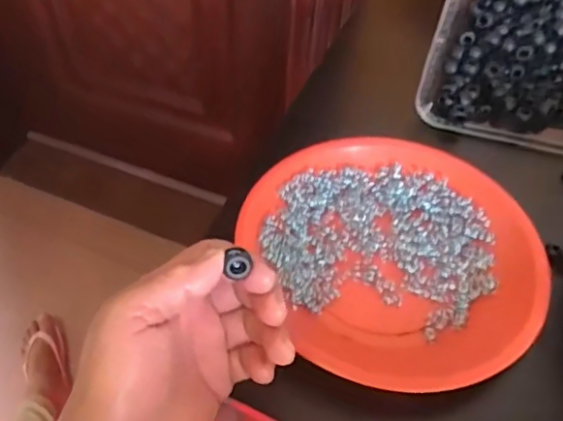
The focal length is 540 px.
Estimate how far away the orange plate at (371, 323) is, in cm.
37.0
